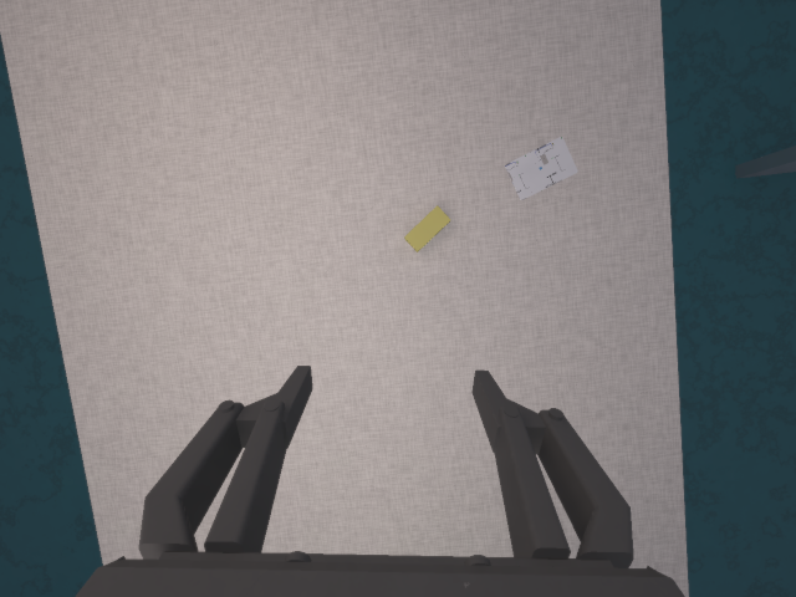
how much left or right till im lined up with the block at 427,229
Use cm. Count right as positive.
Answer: 4.1
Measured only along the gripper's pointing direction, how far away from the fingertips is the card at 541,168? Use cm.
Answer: 34.0
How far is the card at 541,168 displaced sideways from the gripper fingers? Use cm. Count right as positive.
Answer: 19.9
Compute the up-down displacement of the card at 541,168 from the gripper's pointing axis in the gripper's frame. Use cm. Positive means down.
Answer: -9.5
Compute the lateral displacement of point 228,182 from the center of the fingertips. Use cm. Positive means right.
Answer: -23.7
